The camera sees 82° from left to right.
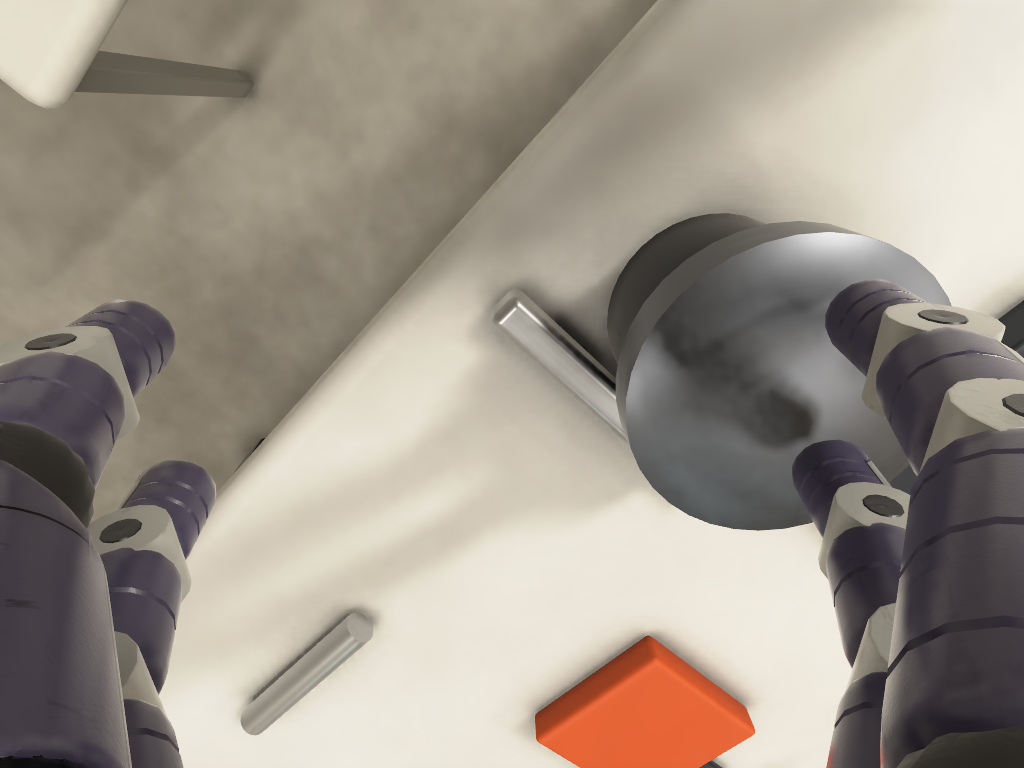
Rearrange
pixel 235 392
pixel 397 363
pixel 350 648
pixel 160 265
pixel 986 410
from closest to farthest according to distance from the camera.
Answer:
pixel 986 410 < pixel 397 363 < pixel 350 648 < pixel 160 265 < pixel 235 392

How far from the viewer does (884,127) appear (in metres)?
0.286

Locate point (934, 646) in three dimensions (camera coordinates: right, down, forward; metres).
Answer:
(0.047, 0.029, 0.065)

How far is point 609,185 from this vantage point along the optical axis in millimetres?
295

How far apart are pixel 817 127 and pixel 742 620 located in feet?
1.074

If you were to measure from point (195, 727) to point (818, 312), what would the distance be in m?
0.528

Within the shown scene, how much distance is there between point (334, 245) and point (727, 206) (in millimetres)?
873

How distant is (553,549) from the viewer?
39.3 centimetres

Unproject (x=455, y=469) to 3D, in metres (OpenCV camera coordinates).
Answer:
(-0.035, 0.053, 0.365)

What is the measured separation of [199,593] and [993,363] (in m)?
0.447

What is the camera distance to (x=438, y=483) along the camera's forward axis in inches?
14.52

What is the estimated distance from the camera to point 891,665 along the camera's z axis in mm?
72

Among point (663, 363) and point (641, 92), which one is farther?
point (641, 92)

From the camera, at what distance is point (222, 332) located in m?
1.111

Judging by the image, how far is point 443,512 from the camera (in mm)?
379

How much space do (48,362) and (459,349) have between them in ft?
0.694

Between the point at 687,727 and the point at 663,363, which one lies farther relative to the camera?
the point at 687,727

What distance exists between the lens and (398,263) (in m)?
1.062

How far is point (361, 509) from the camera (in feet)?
1.234

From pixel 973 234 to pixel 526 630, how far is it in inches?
14.36

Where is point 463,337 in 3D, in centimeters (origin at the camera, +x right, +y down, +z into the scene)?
(-2.7, -2.6, 32.8)

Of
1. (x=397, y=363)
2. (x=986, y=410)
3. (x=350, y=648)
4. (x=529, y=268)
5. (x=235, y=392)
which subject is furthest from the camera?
(x=235, y=392)
